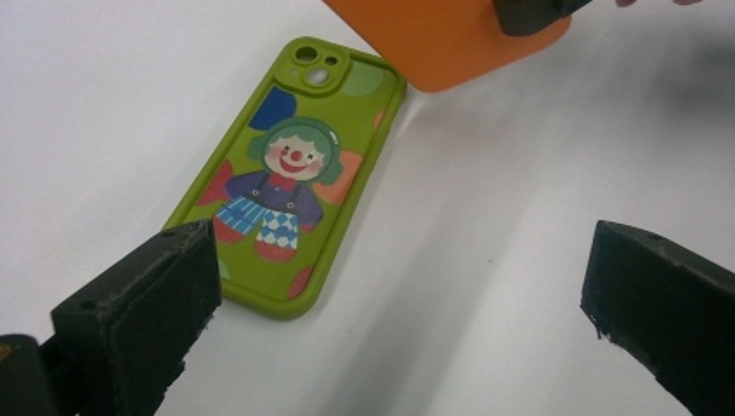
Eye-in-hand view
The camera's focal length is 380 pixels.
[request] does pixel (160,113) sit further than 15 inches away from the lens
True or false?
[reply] false
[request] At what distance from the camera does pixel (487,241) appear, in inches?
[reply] About 7.2 inches.
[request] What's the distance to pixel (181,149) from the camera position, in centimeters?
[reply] 20.0 centimeters.
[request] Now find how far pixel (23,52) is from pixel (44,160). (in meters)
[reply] The distance is about 0.085 meters.
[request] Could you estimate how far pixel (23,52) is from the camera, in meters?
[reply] Around 0.226 meters.
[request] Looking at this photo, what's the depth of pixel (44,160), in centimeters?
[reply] I'd say 19.4 centimeters.
